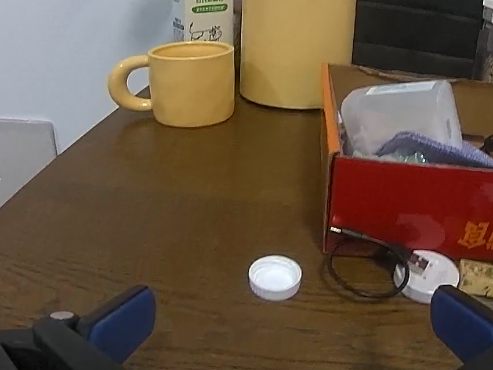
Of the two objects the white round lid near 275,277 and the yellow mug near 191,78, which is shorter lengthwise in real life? the white round lid
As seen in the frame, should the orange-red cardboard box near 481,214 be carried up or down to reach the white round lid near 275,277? down
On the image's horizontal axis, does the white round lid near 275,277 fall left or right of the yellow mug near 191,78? right
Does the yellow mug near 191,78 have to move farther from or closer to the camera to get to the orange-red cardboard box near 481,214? closer
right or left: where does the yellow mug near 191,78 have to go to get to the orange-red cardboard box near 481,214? right
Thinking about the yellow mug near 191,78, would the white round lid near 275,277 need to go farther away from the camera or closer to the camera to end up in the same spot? farther
